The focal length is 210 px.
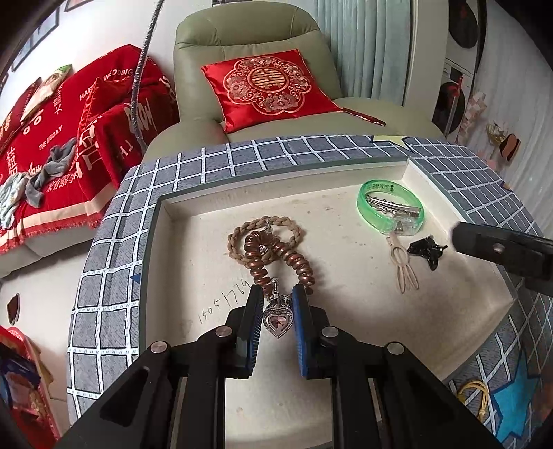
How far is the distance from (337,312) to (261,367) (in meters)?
0.06

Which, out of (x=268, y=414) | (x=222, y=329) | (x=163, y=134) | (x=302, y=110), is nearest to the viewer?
(x=222, y=329)

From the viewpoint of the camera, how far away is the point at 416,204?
191 millimetres

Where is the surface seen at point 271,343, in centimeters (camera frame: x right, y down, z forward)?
(-0.5, 7.0, 12.7)

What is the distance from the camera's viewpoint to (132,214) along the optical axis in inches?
8.64

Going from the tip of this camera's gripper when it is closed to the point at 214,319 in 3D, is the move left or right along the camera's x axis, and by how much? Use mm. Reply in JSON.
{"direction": "left", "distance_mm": 45}

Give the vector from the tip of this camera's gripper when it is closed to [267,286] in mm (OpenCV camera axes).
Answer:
(-8, 0, 13)

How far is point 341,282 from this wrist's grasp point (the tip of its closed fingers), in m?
0.05

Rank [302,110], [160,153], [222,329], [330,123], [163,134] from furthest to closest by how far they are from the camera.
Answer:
[302,110] > [330,123] > [163,134] > [160,153] > [222,329]

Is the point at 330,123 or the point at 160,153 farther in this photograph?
the point at 330,123

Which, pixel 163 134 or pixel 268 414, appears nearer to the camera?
pixel 268 414

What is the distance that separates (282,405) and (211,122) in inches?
30.45

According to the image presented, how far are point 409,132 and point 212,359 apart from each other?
731mm

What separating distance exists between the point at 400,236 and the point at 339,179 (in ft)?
0.29

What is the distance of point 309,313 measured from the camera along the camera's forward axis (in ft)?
0.29

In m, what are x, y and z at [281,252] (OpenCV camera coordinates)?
(0.002, 0.013, 0.164)

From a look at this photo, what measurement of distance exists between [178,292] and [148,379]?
0.367ft

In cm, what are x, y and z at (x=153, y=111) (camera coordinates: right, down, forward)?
(-62.1, -62.0, 78.5)

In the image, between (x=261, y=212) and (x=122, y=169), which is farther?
(x=122, y=169)

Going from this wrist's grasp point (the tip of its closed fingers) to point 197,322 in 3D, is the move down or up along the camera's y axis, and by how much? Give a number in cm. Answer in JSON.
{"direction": "down", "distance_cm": 2.7}

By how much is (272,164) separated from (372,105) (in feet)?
2.27

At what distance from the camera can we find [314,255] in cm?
16.9

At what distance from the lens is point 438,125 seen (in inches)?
41.34

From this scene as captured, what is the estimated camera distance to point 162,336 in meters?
0.12

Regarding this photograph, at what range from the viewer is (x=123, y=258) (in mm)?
178

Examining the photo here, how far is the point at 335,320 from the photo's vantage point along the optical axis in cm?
13.5

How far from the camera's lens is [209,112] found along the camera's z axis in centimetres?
72.0
